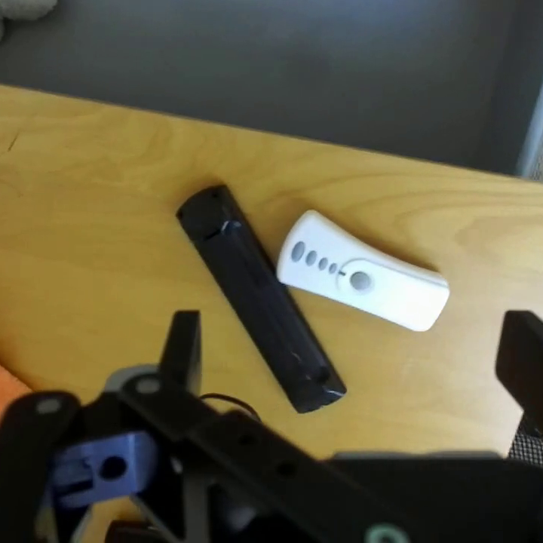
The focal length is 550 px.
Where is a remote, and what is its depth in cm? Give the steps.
Position in the image: (329, 265)
Edges: (286, 240), (437, 317)
Apparent span = sqrt((437 - 286)**2 + (317 - 240)**2) = 169 px
True span ~ 13.0 cm
Depth = focal length * true span / apparent span = 550 * 13.0 / 169 = 42.3 cm
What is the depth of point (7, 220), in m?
0.495
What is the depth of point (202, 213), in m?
0.440
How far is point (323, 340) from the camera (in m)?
0.476
